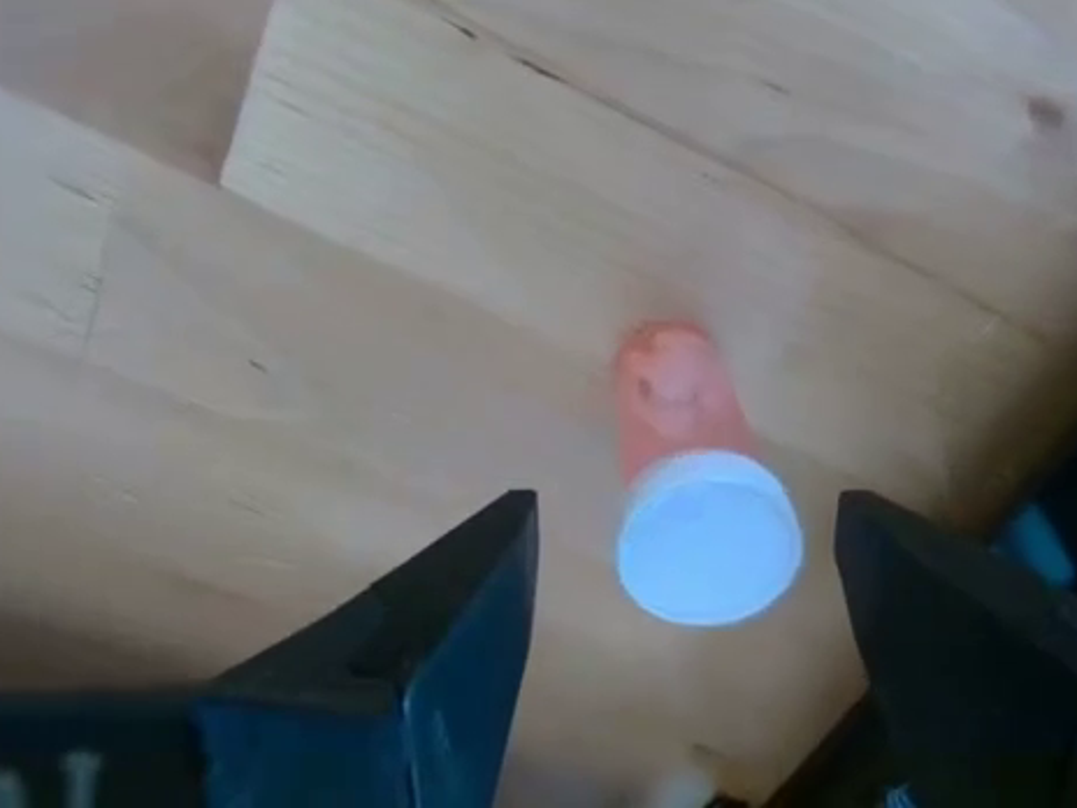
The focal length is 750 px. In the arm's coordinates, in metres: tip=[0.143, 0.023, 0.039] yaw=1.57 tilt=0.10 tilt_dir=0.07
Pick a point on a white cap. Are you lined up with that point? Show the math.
White cap: pixel (685, 495)
Spot straight below the gripper: (702, 512)
Error right in the image ~ -0.004 m
Error up in the image ~ 0.010 m
Image right, in the arm's axes = (cos(yaw), sin(yaw)) = (cos(1.57), sin(1.57)) = (0.001, 1.000)
Image up, in the arm's axes = (-sin(yaw), cos(yaw)) = (-1.000, 0.001)
Move = error right * image right + error up * image up = -0.004 * (0.001, 1.000) + 0.010 * (-1.000, 0.001) = (-0.010, -0.004) m
New position = tip + move = (0.143, 0.023) + (-0.010, -0.004) = (0.133, 0.019) m
Length of the move = sqrt((-0.010)**2 + (-0.004)**2) = 0.011 m
Lined up (within 0.02 m)? 0.011 < 0.02, so yes
